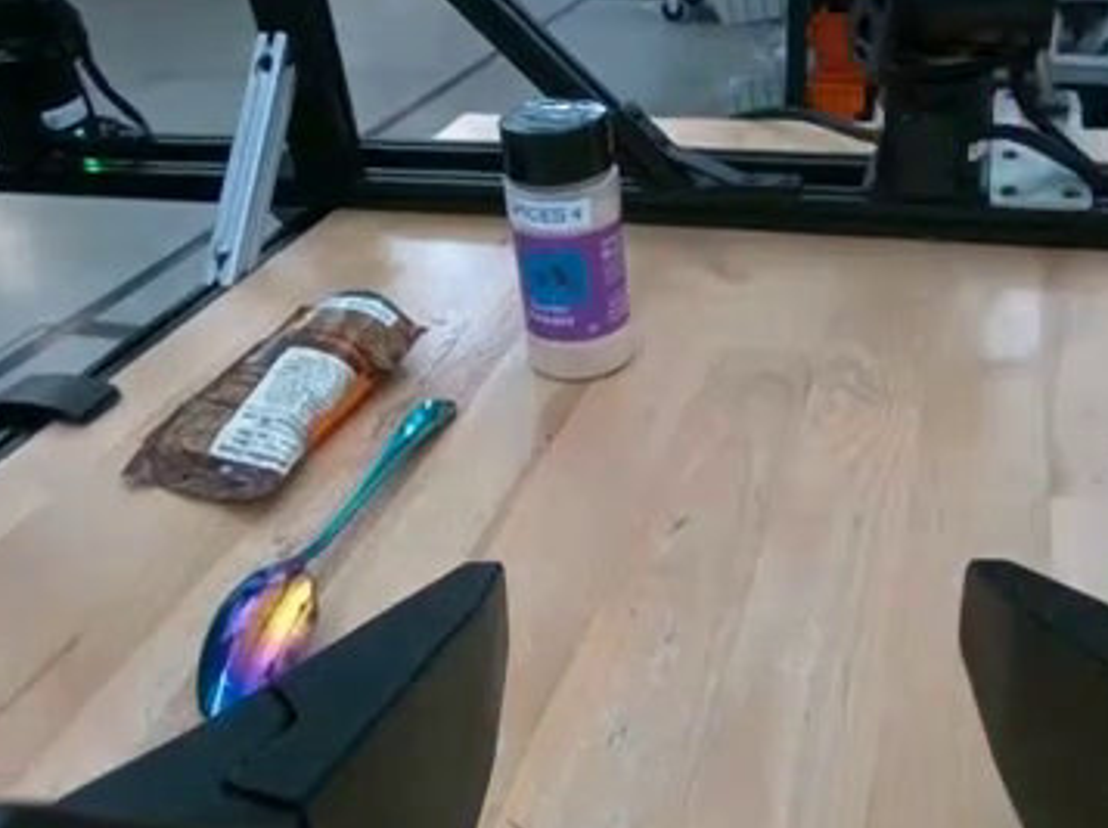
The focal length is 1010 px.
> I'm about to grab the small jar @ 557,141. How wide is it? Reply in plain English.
The width across the small jar @ 557,141 works out to 0.044 m.
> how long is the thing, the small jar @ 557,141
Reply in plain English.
The maximum extent of the small jar @ 557,141 is roughly 0.116 m.
